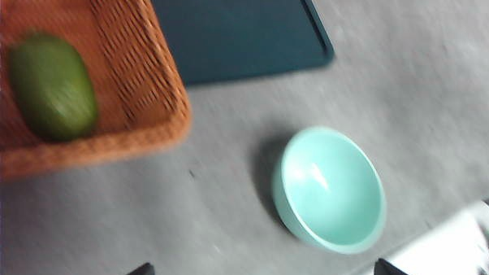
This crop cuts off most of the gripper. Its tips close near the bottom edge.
[INFO] measured fingertip distance to the avocado (cm): 21
[INFO] fingertips → the wicker basket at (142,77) (cm): 24
